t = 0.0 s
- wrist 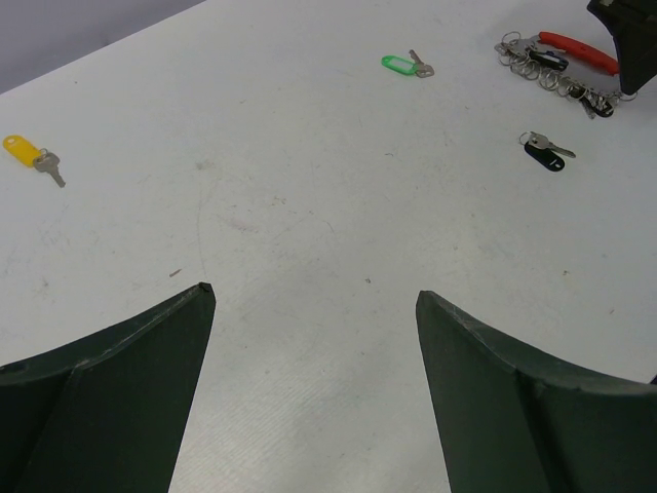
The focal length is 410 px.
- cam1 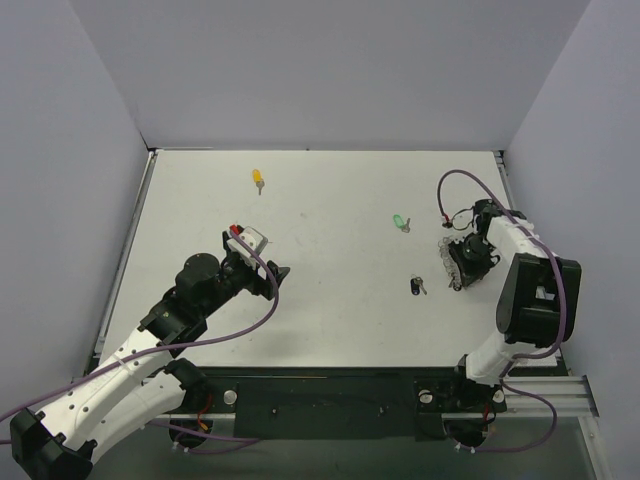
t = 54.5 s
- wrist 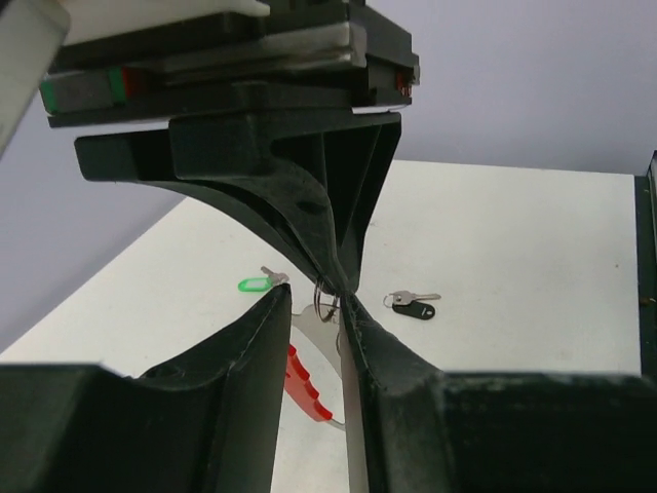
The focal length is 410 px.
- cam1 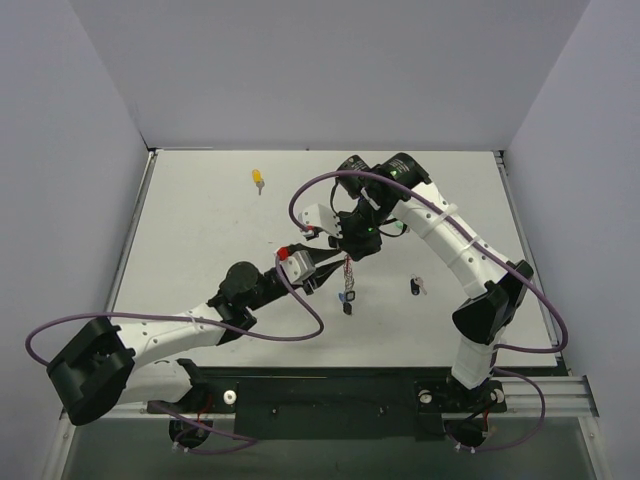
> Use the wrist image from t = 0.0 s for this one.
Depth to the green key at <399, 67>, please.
About 50.9 cm from the camera.
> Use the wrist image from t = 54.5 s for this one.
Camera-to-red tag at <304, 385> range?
Roughly 24.2 cm.
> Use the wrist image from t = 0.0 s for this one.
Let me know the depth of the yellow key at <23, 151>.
I'd estimate 44.5 cm.
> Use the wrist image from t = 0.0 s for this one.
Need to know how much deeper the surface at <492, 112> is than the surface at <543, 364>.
It's 39.5 cm deeper.
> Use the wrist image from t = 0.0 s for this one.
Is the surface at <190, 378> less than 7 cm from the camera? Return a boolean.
false
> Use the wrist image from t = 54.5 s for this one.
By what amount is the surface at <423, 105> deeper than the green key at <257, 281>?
Something like 13.9 cm.
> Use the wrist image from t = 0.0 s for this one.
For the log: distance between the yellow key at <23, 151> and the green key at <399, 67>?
Close to 45.3 cm.
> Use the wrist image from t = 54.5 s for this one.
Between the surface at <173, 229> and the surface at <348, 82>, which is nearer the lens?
It looks like the surface at <348, 82> is nearer.
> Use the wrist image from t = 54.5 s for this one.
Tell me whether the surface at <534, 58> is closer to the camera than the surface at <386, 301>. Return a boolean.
false
